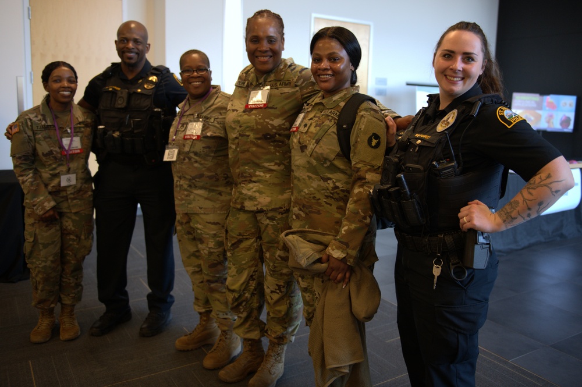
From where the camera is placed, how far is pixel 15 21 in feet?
15.3

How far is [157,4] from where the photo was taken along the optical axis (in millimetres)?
5586

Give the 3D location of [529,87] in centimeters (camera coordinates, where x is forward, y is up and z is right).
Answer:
(778, 182, 408)

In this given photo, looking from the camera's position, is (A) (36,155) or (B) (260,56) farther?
(A) (36,155)

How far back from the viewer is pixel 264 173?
2.06 m

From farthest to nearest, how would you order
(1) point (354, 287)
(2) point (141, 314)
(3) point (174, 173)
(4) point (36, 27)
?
(4) point (36, 27) > (2) point (141, 314) > (3) point (174, 173) > (1) point (354, 287)

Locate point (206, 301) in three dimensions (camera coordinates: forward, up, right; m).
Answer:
(2.53, -0.60, -0.47)

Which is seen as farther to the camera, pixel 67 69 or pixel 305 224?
pixel 67 69

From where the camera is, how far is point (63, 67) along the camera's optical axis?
258 centimetres

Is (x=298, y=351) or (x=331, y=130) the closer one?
(x=331, y=130)

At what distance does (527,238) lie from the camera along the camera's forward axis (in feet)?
16.0

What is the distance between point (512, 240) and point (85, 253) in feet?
13.3

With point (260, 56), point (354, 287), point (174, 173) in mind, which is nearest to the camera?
point (354, 287)

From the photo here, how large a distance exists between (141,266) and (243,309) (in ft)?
6.86

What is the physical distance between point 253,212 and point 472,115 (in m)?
1.10

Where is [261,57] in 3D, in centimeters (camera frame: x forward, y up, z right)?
(202, 60, -13)

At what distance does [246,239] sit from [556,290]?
2903 mm

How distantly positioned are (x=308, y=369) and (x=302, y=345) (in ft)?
0.84

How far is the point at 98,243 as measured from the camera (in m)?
2.73

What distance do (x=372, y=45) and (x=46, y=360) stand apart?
6.42 m

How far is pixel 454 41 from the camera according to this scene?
141 cm

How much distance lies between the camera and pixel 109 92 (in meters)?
2.61

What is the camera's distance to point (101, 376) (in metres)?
2.28
